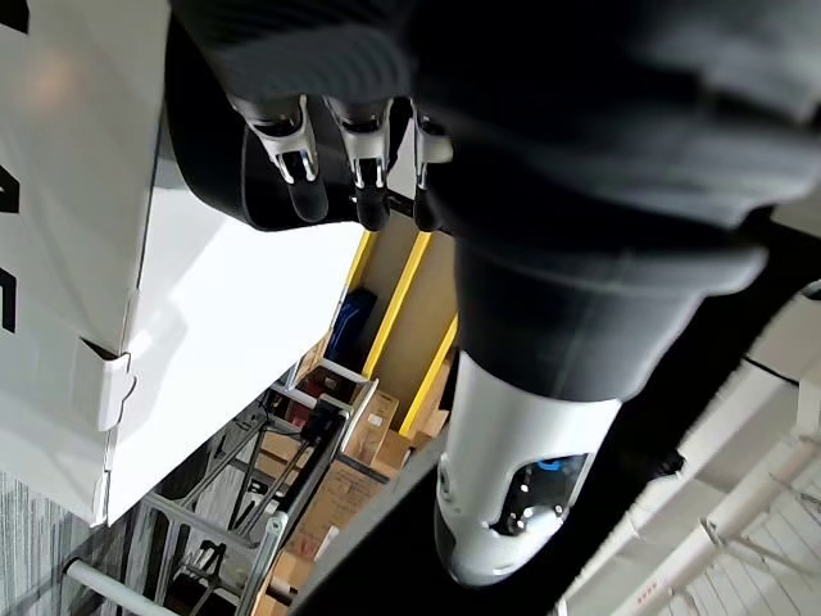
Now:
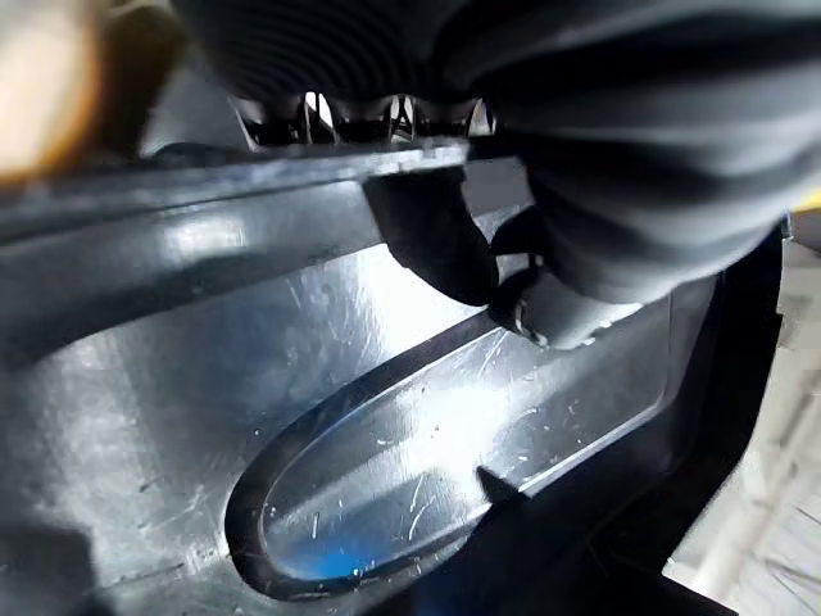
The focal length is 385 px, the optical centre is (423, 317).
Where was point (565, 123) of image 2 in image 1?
on the gripper
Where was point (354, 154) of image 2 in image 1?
moved
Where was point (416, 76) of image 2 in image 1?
on the gripper
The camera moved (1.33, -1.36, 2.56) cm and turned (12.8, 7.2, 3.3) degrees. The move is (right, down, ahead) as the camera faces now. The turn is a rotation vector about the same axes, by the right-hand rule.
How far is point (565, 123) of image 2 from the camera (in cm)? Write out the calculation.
Same point in image 1: it moves with the camera, so can't triangulate
Estimated depth ≈ 4.9 cm
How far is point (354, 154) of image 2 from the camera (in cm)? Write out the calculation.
Same point in image 1: it moved, so can't triangulate
Estimated depth ≈ 7.4 cm
